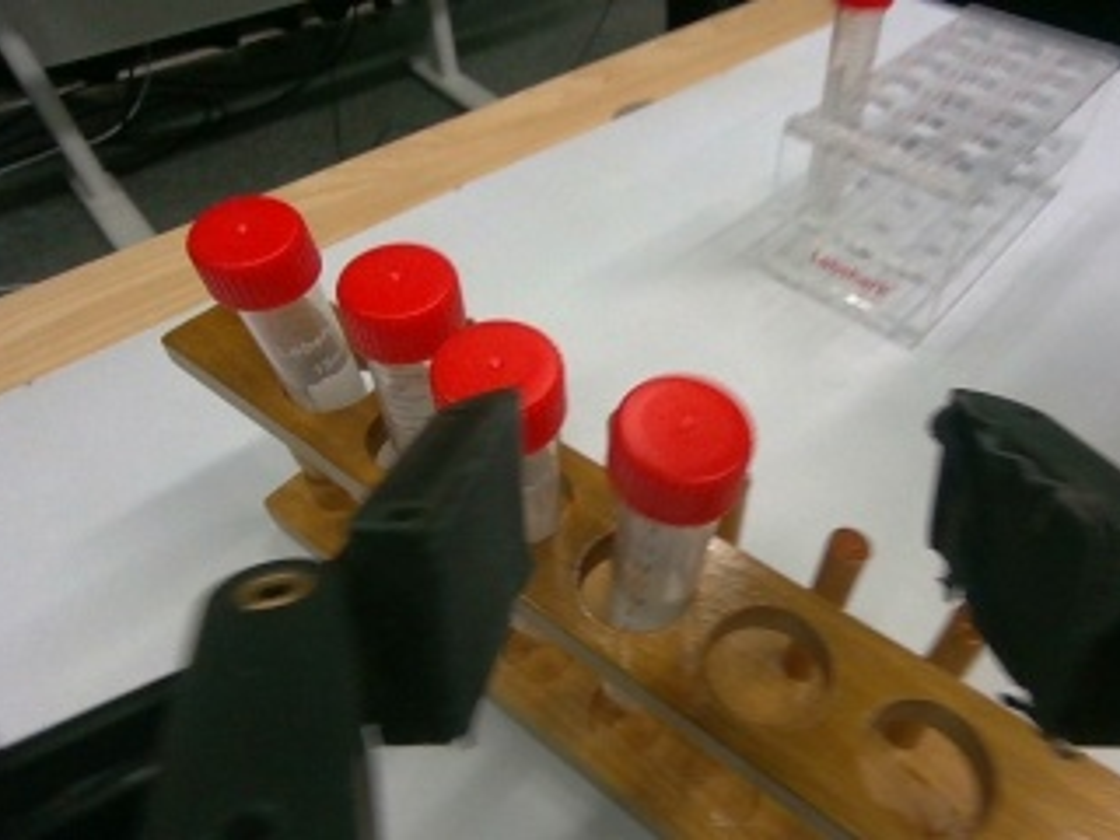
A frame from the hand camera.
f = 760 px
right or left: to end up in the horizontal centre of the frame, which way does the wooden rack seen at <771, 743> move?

Left.

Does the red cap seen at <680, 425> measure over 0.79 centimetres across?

Yep.

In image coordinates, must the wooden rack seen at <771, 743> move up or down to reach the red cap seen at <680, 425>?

Up.

